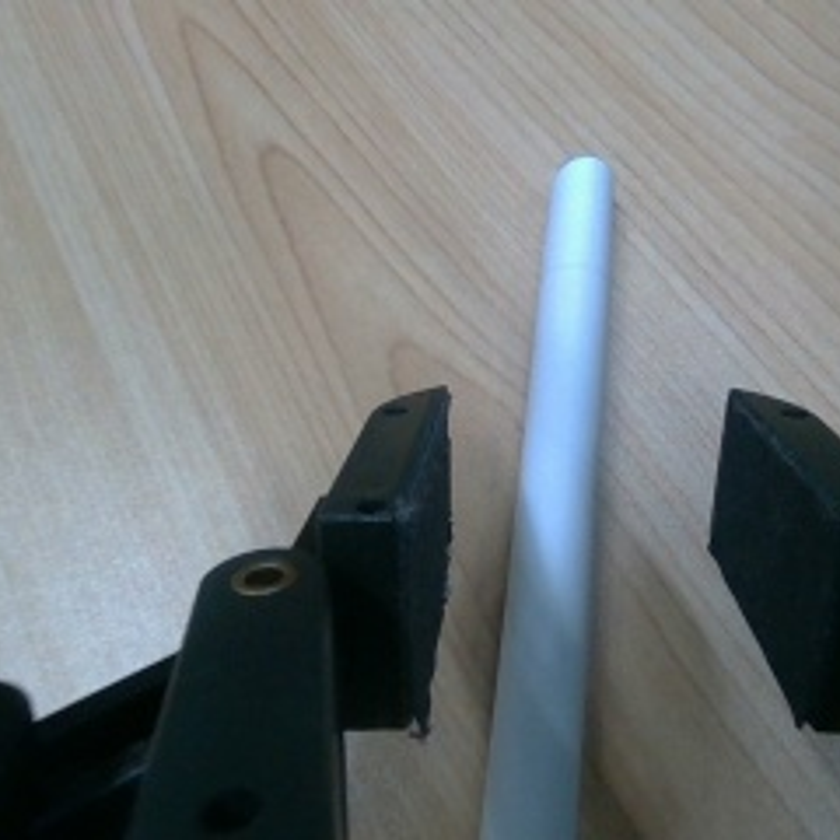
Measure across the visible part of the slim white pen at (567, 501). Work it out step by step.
Actual size ≈ 1.2 cm
Opposite edges: (519, 496), (596, 504)
Apparent size = √((596 - 519)² + (504 - 496)²) = 77 px
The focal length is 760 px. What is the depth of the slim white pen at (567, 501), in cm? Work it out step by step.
Depth = focal length · actual size / apparent size = 760 · 1.2 / 77 = 11.8 cm
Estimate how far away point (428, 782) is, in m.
0.107
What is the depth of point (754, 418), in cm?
8.8
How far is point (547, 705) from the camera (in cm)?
10.3
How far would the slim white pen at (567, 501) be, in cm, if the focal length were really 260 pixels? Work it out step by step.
Depth = focal length · actual size / apparent size = 260 · 1.2 / 77 = 4.1 cm
